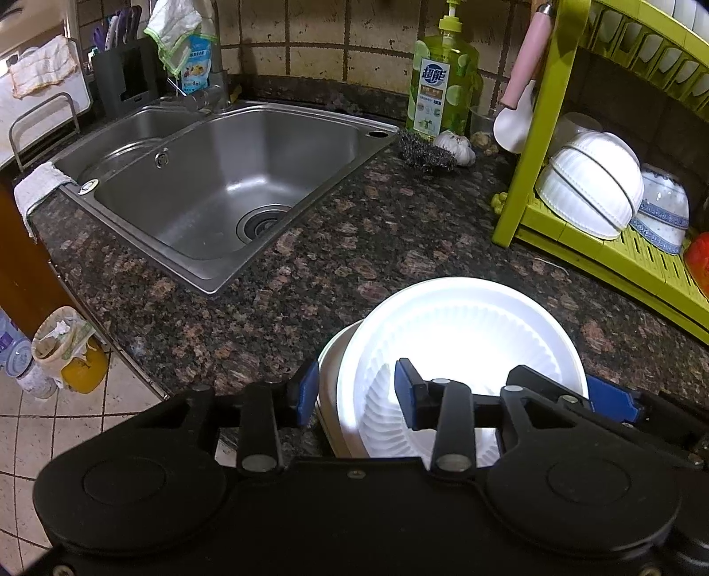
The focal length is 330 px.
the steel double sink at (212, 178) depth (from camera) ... 67 cm.
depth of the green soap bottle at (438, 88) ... 43 cm.
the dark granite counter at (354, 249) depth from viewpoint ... 32 cm.
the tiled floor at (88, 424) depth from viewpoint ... 89 cm.
